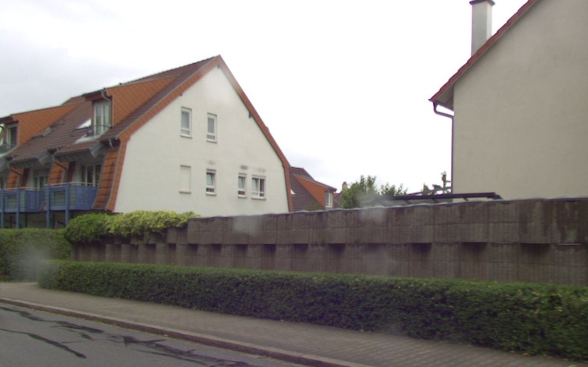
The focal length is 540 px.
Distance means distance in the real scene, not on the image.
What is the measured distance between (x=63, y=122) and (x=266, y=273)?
88.3ft

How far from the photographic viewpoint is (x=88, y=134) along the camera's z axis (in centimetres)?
2667

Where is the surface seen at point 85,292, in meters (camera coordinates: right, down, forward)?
(-5.92, 3.00, 15.29)

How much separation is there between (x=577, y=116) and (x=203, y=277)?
9675 millimetres

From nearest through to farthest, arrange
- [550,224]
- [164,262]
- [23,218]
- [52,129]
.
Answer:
[550,224], [164,262], [23,218], [52,129]

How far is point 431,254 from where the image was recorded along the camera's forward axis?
9.14 meters

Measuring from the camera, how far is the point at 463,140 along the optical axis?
1515 cm

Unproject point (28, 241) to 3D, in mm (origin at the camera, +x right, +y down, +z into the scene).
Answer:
(-10210, 2193, 20844)

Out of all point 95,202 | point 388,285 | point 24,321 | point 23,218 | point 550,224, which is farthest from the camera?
point 23,218

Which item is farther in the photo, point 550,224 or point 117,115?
point 117,115

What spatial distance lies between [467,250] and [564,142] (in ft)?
21.4

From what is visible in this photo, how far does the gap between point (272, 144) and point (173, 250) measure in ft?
62.3

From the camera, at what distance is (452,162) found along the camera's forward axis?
15327 mm

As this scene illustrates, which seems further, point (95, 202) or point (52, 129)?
point (52, 129)

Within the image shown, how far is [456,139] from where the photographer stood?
50.1ft

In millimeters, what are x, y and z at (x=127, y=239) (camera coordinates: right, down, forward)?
(-4834, 1585, 15714)

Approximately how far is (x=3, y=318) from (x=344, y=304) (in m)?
6.84

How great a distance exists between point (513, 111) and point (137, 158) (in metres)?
17.1

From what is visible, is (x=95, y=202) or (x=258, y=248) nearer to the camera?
(x=258, y=248)

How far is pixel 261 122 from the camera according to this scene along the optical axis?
32.1 meters

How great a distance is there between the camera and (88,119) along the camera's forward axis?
3098 centimetres

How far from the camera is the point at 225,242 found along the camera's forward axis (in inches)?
509

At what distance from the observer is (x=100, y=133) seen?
88.8 feet
